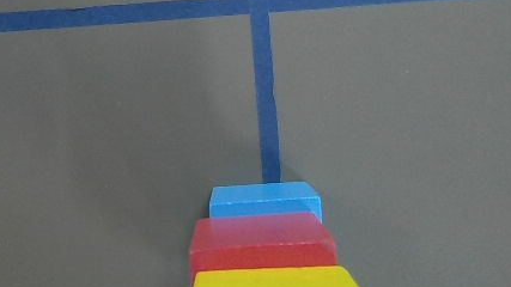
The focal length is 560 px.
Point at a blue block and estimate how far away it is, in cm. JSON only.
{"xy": [274, 197], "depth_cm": 24.0}
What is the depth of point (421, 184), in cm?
28.6
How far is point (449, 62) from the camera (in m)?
0.29
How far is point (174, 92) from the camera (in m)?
0.29
